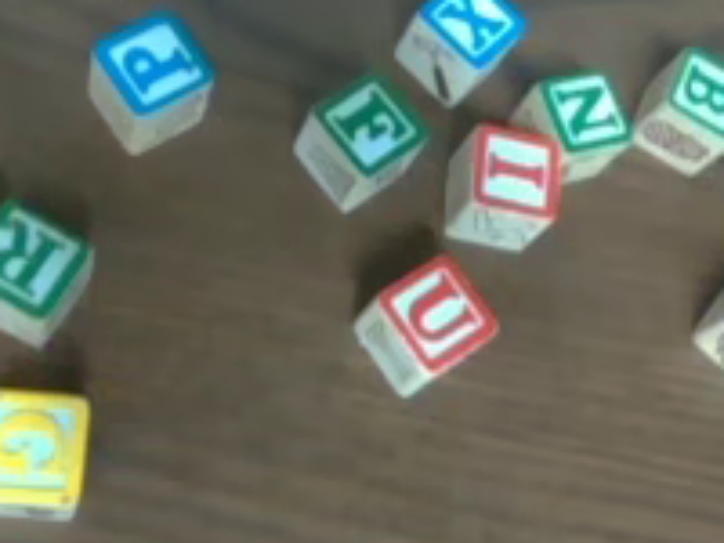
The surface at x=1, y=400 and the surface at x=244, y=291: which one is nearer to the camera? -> The surface at x=1, y=400.
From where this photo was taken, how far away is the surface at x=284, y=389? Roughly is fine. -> 15 inches.
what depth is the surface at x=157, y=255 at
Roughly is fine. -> 15 inches.
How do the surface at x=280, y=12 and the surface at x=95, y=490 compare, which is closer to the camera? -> The surface at x=95, y=490.
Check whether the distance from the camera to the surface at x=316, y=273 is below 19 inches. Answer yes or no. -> Yes.
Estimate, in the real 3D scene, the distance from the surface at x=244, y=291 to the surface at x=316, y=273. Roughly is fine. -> 1 inch.
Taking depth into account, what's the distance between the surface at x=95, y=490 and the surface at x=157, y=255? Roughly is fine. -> 3 inches.
